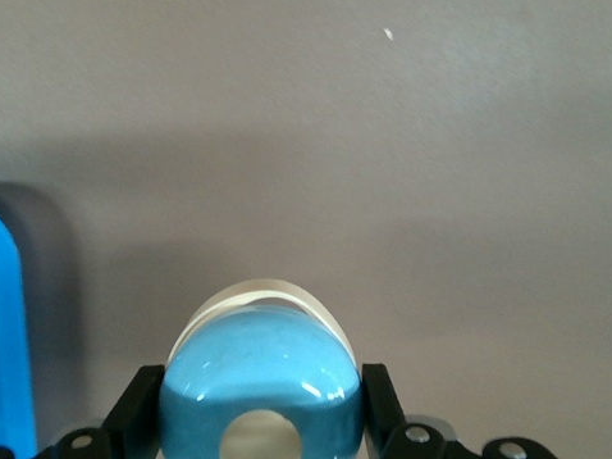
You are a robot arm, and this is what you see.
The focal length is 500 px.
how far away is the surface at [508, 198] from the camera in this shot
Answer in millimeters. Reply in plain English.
The distance from the camera to the surface at [508, 198] is 273 millimeters.
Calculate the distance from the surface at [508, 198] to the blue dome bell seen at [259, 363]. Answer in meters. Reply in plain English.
Straight-line distance, the surface at [508, 198] to the blue dome bell seen at [259, 363]: 0.196 meters.
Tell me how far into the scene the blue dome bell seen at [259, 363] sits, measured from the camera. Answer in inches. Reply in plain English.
The blue dome bell seen at [259, 363] is at a depth of 5.1 inches.
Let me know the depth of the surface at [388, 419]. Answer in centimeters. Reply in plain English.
In camera coordinates, the surface at [388, 419] has a depth of 12.4 centimeters.
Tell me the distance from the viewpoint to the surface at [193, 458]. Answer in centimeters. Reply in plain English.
In this image, the depth of the surface at [193, 458] is roughly 12.9 centimeters.
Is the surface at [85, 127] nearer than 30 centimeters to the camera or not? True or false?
True.
